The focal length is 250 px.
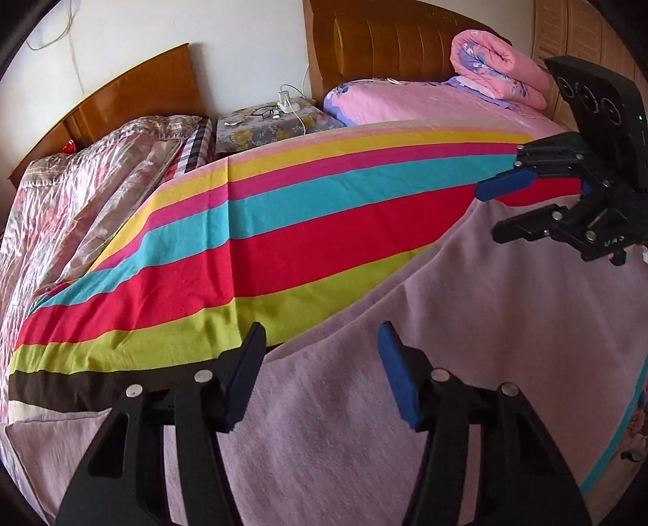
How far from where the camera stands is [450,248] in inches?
7.13

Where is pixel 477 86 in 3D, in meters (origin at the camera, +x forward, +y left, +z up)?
(0.961, -0.902, 1.049)

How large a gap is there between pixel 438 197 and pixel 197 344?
0.905 ft

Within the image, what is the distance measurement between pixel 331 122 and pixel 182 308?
108.0 centimetres

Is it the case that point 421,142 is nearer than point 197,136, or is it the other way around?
point 421,142

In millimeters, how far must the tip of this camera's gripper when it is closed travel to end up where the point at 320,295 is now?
59

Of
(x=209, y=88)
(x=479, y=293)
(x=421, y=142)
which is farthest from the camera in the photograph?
(x=209, y=88)

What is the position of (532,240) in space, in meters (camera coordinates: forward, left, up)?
(0.118, -0.135, 0.017)

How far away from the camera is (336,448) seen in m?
0.115

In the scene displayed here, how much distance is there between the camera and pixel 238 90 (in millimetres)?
1069

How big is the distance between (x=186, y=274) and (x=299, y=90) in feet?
4.664

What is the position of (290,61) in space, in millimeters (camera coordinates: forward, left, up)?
(1030, 179, 1131)

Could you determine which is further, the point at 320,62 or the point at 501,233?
the point at 320,62

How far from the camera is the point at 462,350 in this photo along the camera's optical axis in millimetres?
140

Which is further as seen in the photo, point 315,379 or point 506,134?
point 506,134

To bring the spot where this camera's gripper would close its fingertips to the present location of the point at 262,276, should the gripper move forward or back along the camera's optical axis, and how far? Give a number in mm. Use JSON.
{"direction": "forward", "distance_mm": 73}

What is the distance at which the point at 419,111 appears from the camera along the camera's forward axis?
2.390 ft

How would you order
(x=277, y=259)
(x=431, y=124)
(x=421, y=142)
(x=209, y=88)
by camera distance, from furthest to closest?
(x=209, y=88) → (x=431, y=124) → (x=421, y=142) → (x=277, y=259)

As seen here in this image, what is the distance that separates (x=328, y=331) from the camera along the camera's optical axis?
160 millimetres

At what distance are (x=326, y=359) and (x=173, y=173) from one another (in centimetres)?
87.3

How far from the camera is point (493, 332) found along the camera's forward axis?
14.8cm

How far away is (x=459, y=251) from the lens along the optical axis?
0.180m

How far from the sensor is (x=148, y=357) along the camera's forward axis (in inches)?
6.22

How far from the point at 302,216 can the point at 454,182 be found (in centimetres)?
19.5

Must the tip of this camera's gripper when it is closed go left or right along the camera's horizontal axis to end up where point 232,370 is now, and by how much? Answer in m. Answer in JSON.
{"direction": "left", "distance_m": 0.032}

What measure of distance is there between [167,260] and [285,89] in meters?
1.340

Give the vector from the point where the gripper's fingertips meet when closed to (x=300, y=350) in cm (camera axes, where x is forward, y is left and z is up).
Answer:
(1.9, 1.4, -1.7)
